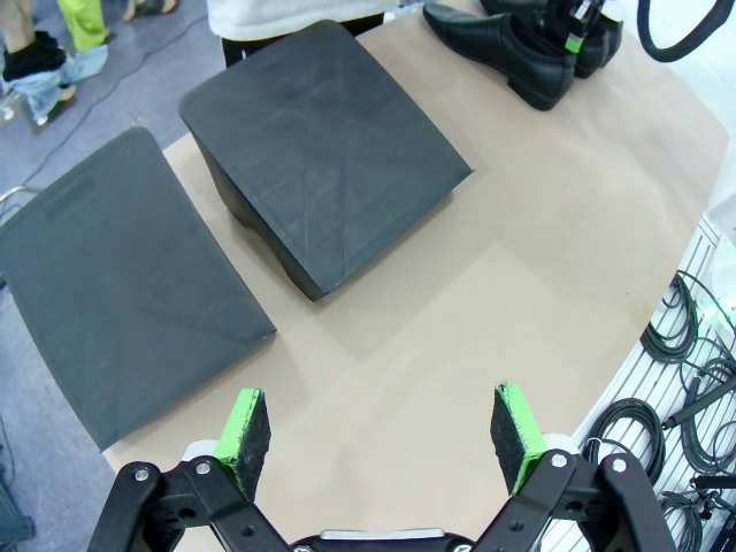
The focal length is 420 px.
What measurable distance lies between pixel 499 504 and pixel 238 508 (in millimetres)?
393

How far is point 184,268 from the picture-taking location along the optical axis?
13.79 inches

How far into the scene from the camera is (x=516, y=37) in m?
0.495

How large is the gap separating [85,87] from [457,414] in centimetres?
223.3

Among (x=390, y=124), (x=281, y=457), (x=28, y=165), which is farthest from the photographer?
(x=28, y=165)

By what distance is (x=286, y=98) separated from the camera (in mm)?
394

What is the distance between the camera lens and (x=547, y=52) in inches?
19.25

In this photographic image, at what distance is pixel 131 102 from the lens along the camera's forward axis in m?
1.578

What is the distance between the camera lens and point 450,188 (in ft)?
1.397

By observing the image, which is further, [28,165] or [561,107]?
[28,165]

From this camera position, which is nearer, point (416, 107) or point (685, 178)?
point (416, 107)

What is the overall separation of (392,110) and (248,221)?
0.195 m

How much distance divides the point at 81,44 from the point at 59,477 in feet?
6.935

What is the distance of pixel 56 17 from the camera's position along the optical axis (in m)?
1.755

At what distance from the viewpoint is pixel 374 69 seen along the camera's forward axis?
1.387 feet

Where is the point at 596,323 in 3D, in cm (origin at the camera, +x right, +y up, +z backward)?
(28.1, -5.5, -45.5)

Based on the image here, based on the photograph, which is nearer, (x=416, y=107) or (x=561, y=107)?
(x=416, y=107)

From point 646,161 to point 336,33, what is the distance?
0.517 meters

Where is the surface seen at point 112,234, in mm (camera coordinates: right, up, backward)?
(-238, 42, -336)

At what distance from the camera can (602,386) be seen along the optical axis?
43.0 centimetres

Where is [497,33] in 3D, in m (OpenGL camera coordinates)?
(0.185, 0.348, -0.499)

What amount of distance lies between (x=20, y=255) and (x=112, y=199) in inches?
4.63

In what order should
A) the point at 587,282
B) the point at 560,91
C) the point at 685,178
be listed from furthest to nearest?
1. the point at 685,178
2. the point at 560,91
3. the point at 587,282
